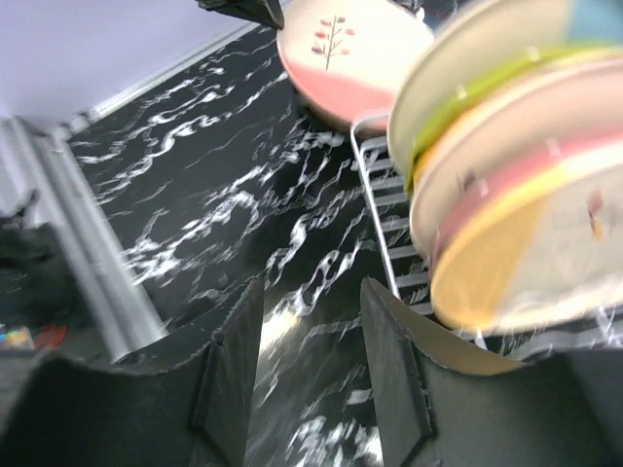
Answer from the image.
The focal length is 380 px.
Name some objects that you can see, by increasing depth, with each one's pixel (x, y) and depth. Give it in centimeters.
colorful plate: [575, 56], 22.5 cm
colorful plate: [587, 97], 22.9 cm
colorful plate: [479, 194], 24.1 cm
colorful plate: [475, 91], 25.4 cm
colorful plate: [543, 249], 25.7 cm
colorful plate: [483, 36], 27.3 cm
white wire dish rack: [406, 272], 38.6 cm
colorful plate: [349, 59], 44.3 cm

